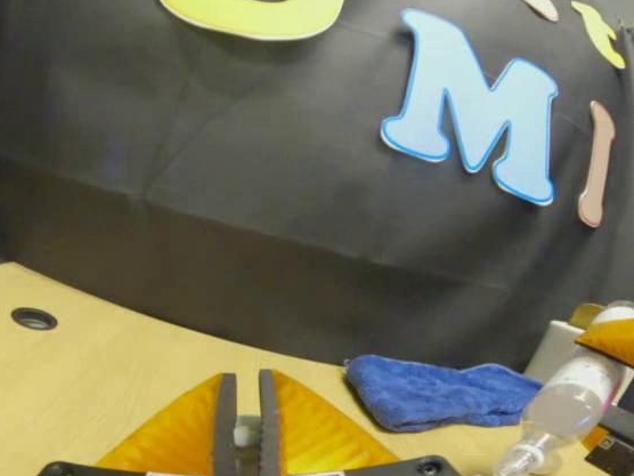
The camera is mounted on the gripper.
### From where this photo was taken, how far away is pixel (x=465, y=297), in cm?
around 58.8 cm

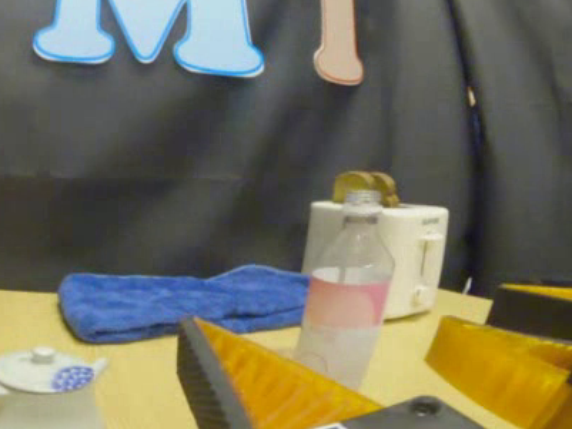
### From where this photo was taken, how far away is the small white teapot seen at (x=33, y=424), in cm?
around 21.3 cm

